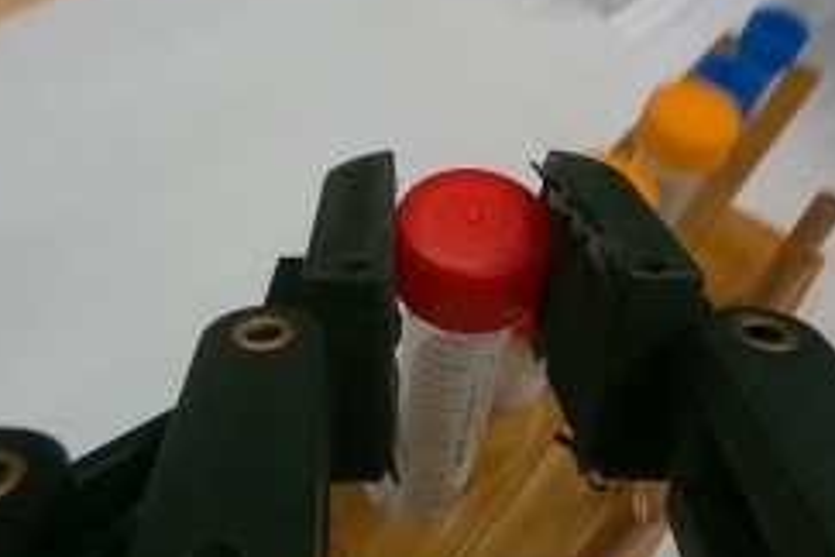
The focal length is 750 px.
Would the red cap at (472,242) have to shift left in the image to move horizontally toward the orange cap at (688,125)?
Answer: no
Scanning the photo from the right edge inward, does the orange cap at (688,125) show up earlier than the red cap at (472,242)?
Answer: yes
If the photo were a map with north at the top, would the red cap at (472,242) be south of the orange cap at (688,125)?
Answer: yes
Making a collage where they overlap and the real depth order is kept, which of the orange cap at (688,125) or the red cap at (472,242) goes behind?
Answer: the orange cap
